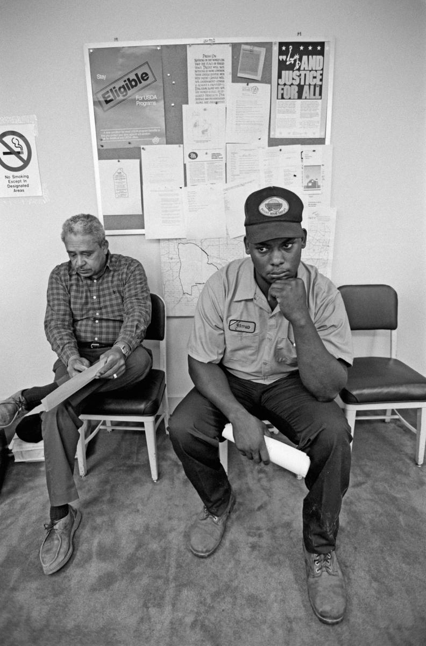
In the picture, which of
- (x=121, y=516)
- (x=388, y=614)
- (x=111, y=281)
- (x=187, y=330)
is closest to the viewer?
(x=388, y=614)

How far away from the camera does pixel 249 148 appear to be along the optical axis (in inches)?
81.7

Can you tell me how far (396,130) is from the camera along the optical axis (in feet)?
6.81

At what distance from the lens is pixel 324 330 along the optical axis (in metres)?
1.42

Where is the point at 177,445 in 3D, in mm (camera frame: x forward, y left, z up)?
(1346, 135, -463)

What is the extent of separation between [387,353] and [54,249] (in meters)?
2.30

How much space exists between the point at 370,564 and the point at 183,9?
2.77 metres

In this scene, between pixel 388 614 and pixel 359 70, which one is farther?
pixel 359 70

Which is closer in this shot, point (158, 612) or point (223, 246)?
point (158, 612)

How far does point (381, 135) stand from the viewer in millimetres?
2078

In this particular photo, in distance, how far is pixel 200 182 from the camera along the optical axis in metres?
2.12

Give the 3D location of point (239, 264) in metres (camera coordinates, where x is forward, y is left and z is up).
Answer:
(1.57, -0.12, 0.26)

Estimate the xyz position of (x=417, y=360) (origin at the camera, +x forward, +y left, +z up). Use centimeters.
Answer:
(244, -140, -26)

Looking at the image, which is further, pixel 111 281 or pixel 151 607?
pixel 111 281

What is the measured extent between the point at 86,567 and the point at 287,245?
1.42 meters

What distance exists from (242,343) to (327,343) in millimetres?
343

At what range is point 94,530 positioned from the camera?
1505mm

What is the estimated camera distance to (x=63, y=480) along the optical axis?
56.0 inches

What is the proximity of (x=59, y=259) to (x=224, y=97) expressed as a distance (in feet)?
4.55

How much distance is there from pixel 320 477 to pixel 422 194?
1.86m

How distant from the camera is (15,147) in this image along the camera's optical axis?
2088mm

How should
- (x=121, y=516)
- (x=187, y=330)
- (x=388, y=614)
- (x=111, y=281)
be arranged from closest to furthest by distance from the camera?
(x=388, y=614)
(x=121, y=516)
(x=111, y=281)
(x=187, y=330)

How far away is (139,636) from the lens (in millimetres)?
1110
